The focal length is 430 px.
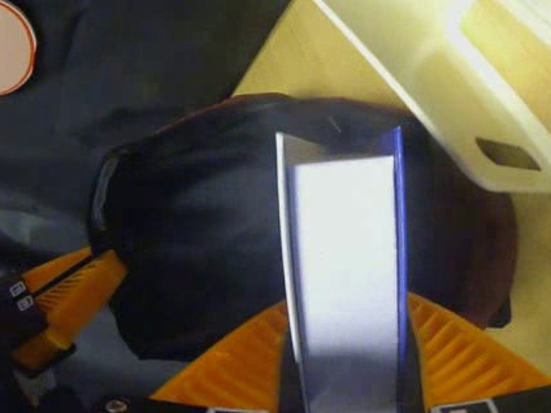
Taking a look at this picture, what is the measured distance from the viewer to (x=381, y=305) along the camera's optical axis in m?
0.115

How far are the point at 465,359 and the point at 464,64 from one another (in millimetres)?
321

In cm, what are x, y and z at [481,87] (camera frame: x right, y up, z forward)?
(17.5, 11.0, 31.2)

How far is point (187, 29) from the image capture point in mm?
542

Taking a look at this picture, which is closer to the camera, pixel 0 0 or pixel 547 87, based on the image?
pixel 547 87

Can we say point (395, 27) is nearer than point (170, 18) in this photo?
Yes

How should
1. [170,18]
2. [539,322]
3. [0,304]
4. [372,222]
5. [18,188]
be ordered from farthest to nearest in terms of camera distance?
[18,188] > [170,18] > [539,322] > [0,304] > [372,222]

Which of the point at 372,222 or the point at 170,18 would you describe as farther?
the point at 170,18

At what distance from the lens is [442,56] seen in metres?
0.331

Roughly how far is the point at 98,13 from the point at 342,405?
551mm

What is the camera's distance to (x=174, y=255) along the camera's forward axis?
29.0cm

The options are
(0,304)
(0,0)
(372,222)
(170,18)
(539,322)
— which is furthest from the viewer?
(170,18)

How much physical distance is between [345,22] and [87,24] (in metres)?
0.407

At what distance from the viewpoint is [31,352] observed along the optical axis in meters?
0.208

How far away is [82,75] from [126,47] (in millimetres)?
85

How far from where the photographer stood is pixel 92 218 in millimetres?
249

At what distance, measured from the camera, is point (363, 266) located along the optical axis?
4.52 inches

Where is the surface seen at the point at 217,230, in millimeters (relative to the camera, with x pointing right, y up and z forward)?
(-40, -20, 291)

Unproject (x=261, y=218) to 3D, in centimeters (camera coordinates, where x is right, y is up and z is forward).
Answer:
(-1.0, -1.0, 29.1)

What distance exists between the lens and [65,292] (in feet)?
0.774

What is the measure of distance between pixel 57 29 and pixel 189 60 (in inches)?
8.42

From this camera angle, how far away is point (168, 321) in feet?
0.958
